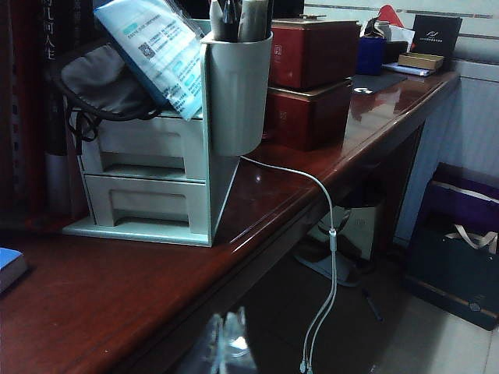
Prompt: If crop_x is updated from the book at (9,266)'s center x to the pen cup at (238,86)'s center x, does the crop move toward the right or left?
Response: right

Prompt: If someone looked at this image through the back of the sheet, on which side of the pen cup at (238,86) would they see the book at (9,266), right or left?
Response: right

